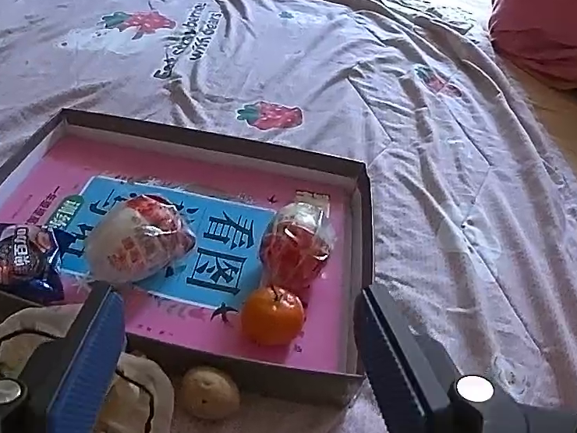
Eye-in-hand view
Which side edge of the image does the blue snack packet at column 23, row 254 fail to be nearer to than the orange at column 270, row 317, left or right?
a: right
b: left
a
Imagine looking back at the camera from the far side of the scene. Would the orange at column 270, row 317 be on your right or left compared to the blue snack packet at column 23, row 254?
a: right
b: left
b
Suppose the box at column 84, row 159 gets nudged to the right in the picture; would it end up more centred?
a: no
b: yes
b
